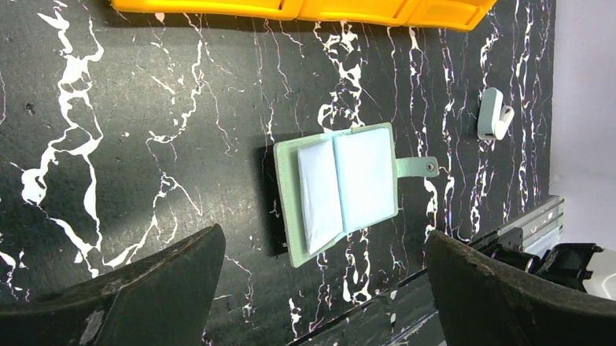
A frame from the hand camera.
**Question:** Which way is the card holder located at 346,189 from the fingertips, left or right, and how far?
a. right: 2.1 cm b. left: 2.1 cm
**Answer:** a.

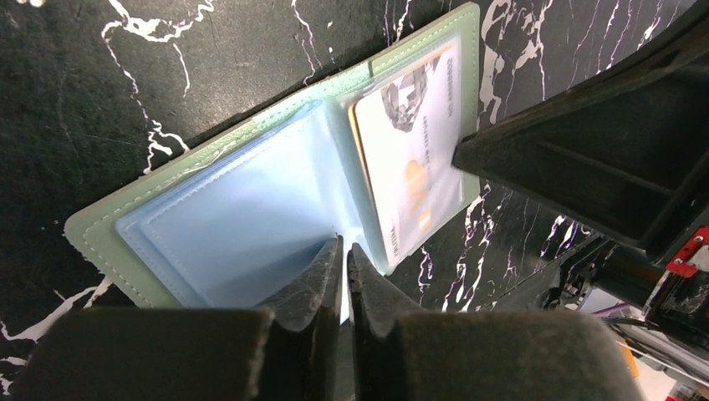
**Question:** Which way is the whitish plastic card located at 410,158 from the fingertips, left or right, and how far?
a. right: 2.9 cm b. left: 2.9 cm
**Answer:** a.

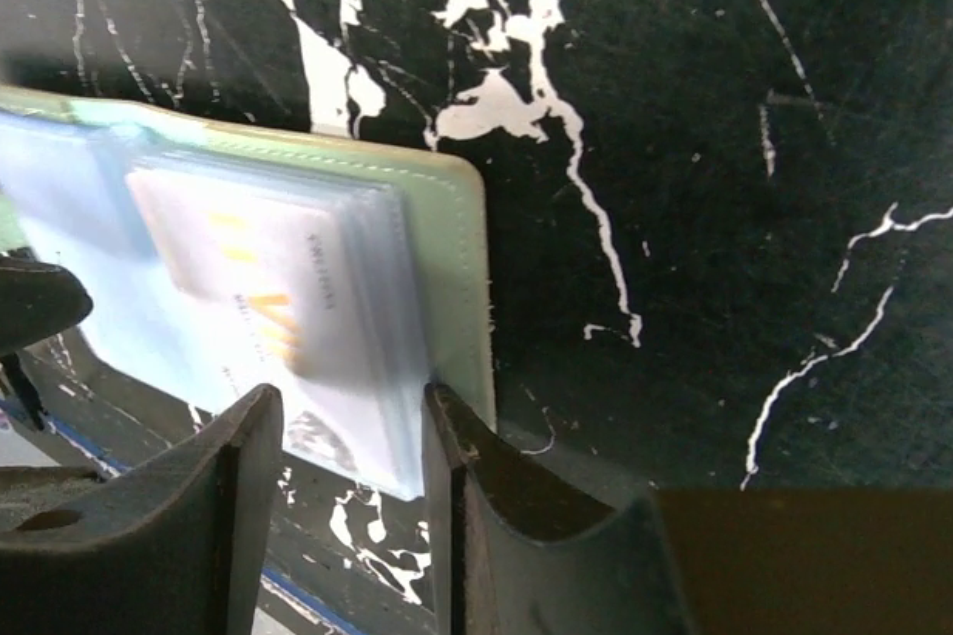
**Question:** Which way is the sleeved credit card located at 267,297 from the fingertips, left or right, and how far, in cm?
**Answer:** left: 1.7 cm

